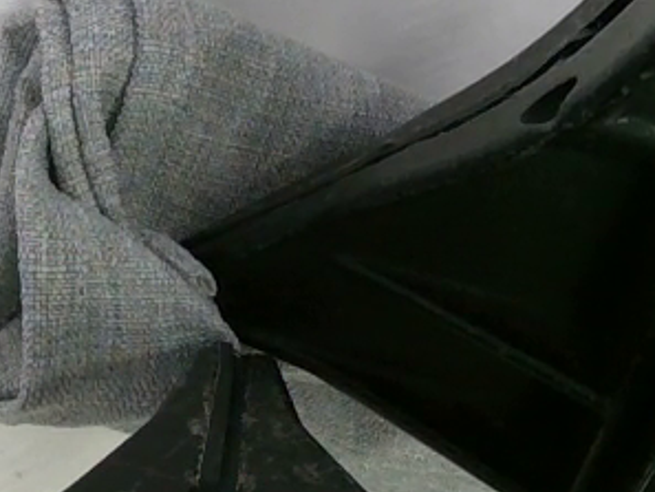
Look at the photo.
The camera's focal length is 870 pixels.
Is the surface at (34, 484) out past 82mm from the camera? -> Yes.
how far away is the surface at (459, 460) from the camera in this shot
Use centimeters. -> About 14.1cm.
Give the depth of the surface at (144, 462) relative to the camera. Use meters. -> Roughly 0.092m from the viewpoint.
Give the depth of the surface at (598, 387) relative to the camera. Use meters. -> Maybe 0.124m.
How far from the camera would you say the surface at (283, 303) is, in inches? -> 5.9in from the camera.
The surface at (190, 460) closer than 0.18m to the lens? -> Yes.
